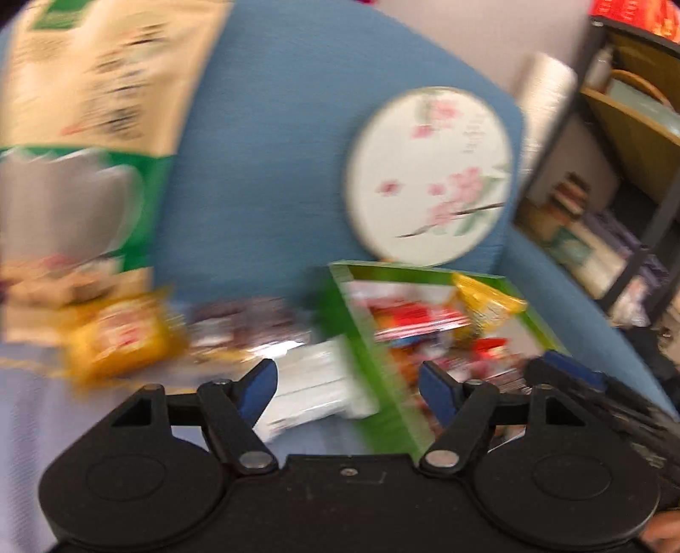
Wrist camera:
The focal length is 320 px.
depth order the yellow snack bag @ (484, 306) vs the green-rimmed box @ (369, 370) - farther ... The yellow snack bag.
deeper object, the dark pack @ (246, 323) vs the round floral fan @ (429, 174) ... The round floral fan.
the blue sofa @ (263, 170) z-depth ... 25 centimeters.
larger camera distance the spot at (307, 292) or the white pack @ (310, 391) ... The spot at (307, 292).
